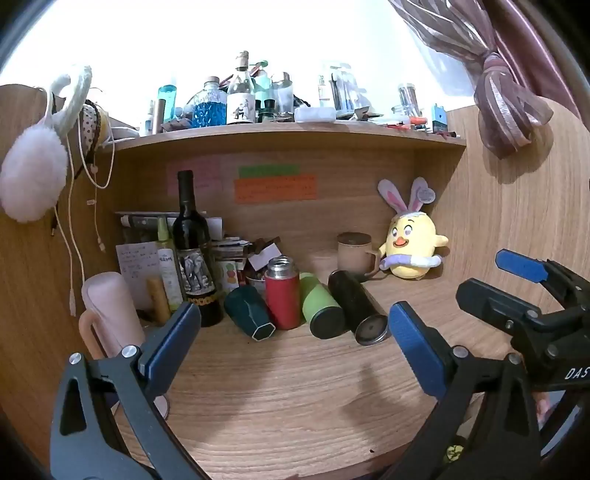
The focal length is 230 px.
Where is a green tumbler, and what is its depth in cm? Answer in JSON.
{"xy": [324, 315], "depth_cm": 34.8}
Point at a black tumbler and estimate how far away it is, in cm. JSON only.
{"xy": [365, 322], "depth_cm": 32.6}
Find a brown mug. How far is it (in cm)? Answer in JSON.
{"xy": [357, 255], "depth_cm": 53.8}
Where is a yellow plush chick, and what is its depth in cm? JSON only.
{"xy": [410, 244], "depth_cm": 50.9}
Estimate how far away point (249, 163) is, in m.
0.53
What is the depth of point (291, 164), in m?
0.55
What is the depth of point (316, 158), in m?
0.55
